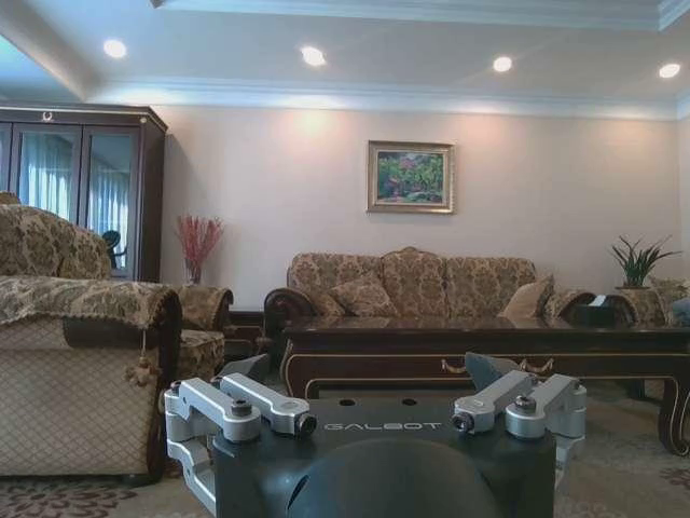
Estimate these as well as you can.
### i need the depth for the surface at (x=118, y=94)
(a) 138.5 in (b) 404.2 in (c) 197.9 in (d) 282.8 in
(a) 138.5 in

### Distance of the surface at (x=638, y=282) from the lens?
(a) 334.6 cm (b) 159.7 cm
(a) 334.6 cm

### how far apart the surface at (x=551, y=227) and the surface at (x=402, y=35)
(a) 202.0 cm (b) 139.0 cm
(a) 202.0 cm

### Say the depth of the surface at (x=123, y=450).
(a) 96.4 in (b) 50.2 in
(b) 50.2 in

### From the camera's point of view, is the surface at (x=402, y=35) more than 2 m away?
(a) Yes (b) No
(a) Yes

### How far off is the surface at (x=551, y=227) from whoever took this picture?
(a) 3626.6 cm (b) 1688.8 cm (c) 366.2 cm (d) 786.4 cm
(c) 366.2 cm

